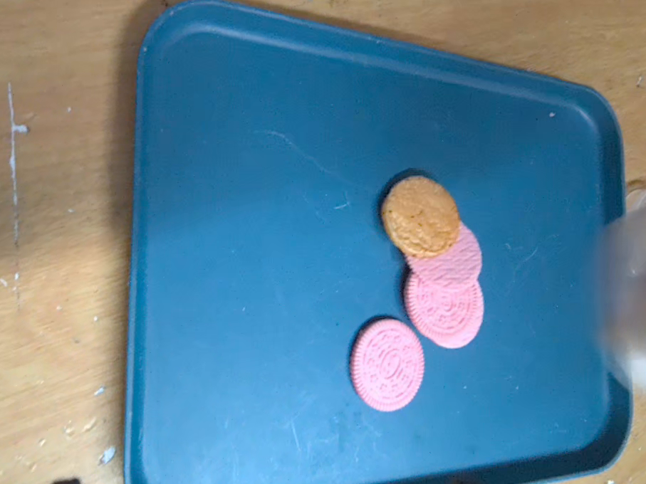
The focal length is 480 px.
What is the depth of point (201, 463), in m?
0.210
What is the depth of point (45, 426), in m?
0.190
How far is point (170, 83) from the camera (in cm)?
21.4
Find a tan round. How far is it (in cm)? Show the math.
Location: (420, 214)
Edges: (394, 184), (446, 250)
Apparent size = √((446 - 394)² + (250 - 184)²) = 84 px
True size ≈ 4.2 cm
Distance = focal length × true size / apparent size = 480 × 4.2 / 84 = 24.0 cm
